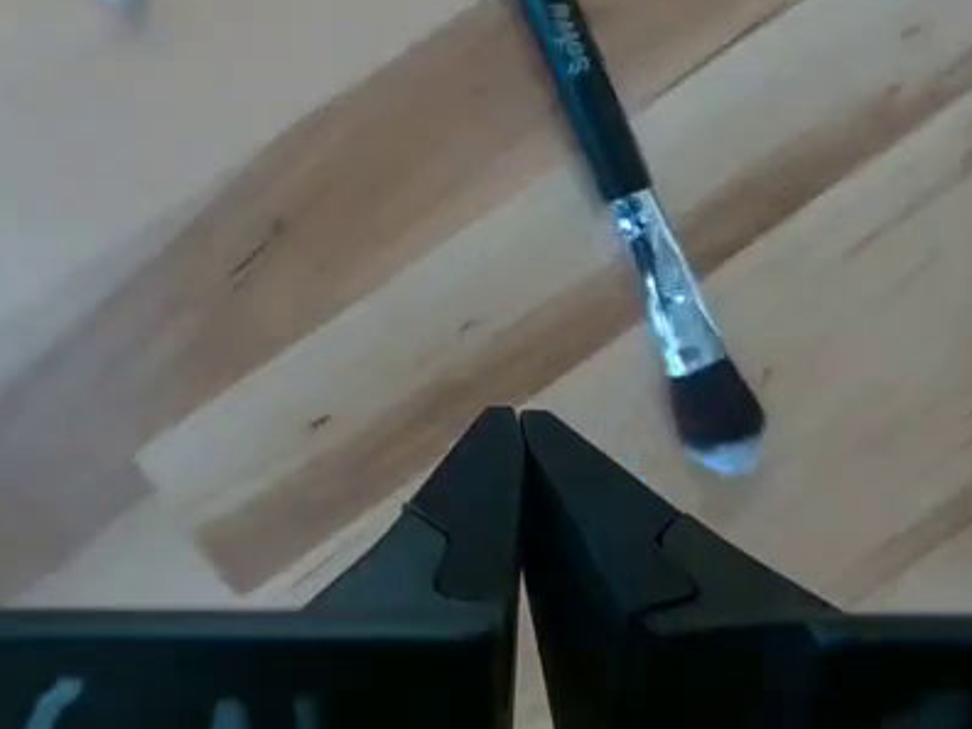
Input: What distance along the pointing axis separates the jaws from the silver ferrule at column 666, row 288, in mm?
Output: The silver ferrule at column 666, row 288: 92 mm.
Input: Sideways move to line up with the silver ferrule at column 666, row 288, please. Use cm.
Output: 4.2 cm right or so.
